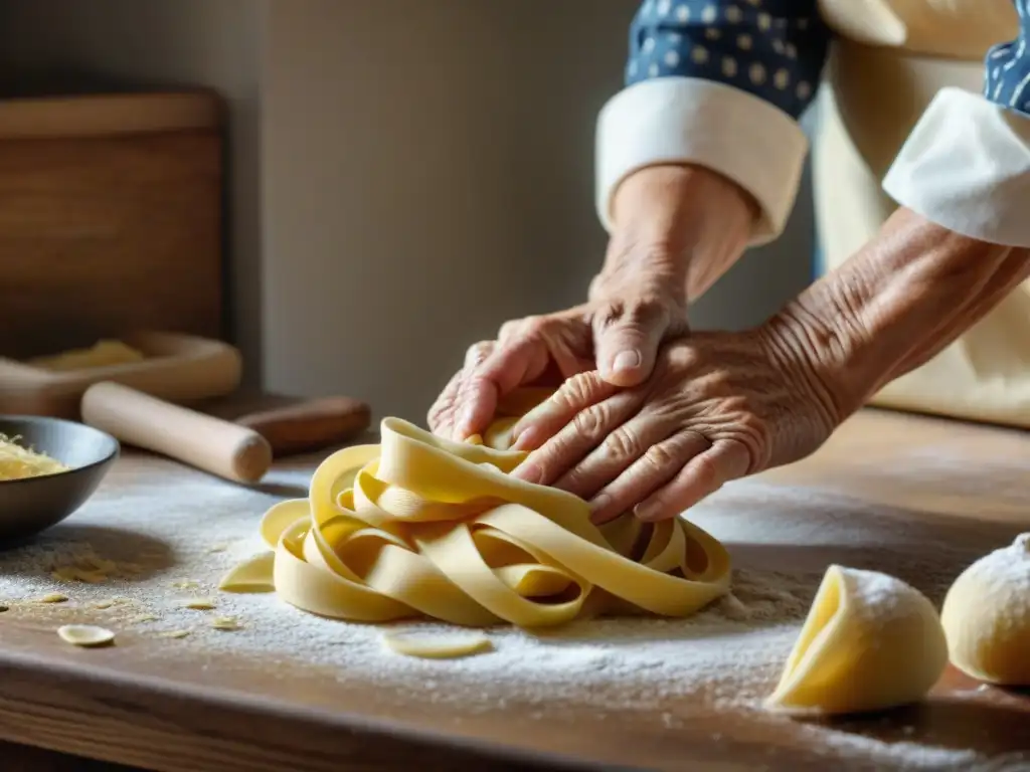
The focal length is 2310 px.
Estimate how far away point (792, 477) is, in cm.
127.8
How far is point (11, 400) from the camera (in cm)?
134.4
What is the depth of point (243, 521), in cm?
118.1
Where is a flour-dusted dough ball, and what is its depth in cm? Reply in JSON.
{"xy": [863, 647], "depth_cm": 94.2}
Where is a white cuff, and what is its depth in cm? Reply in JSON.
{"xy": [701, 141], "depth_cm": 129.3}
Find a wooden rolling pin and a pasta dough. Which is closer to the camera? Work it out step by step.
Wooden rolling pin: pixel (177, 432), depth ~ 126.6 cm
Pasta dough: pixel (470, 541), depth ~ 105.8 cm
Comparison: 105.8 < 126.6
Answer: pasta dough
